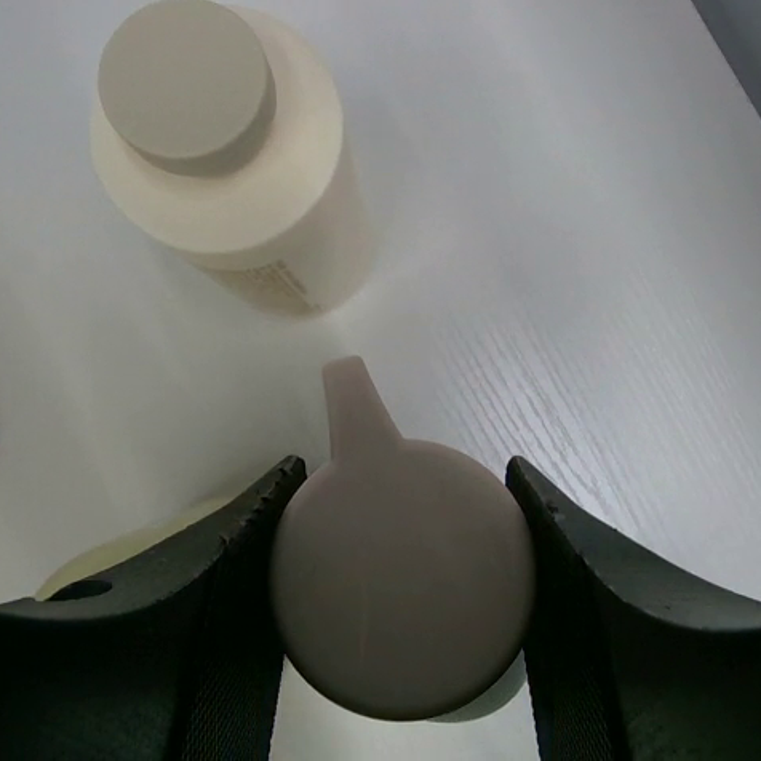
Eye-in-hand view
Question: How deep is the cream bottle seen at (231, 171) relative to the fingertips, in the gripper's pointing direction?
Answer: Approximately 5.9 cm.

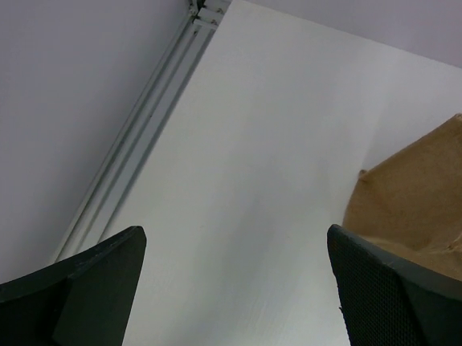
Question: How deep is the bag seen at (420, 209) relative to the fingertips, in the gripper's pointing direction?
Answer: Approximately 13.5 cm.

